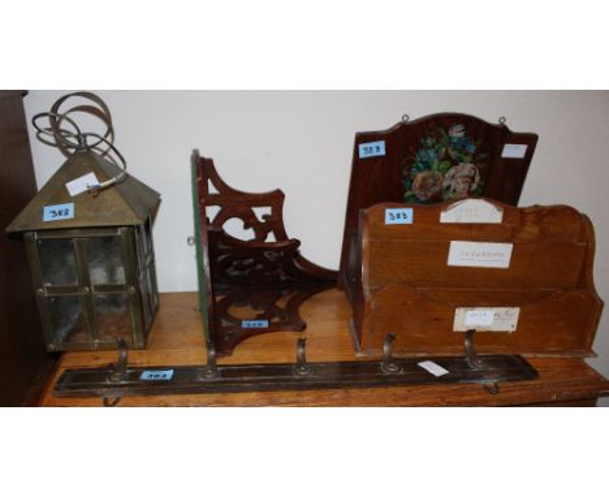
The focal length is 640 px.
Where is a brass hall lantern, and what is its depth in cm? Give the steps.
Position in the image: (90, 241)
Opposite edges: (77, 95), (100, 348)
Size in pixels = √((100 − 77)² + (348 − 95)²) = 254 px
Actual size ≈ 34.7 cm
Distance from the camera = focal length × actual size / size in pixels = 640 × 34.7 / 254 = 87.4 cm
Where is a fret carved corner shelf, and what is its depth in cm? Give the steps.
Position in the image: (250, 263)
Opposite edges: (195, 151), (271, 331)
Size in pixels = √((271 − 195)² + (331 − 151)²) = 195 px
Actual size ≈ 30.3 cm
Distance from the camera = focal length × actual size / size in pixels = 640 × 30.3 / 195 = 99.4 cm
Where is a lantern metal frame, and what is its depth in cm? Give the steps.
Position in the image: (90, 290)
Opposite edges: (34, 285), (156, 285)
Size in pixels = 156 − 34 = 122 px
Actual size ≈ 17.0 cm
Distance from the camera = focal length × actual size / size in pixels = 640 × 17.0 / 122 = 89.2 cm
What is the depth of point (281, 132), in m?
1.013
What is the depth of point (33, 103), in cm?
94.9
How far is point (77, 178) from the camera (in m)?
0.857
